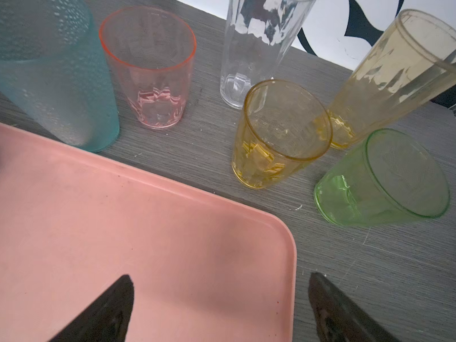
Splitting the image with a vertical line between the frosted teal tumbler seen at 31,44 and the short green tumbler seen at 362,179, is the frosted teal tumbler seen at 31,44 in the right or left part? Left
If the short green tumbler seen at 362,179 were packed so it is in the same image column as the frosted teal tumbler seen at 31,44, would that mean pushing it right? No
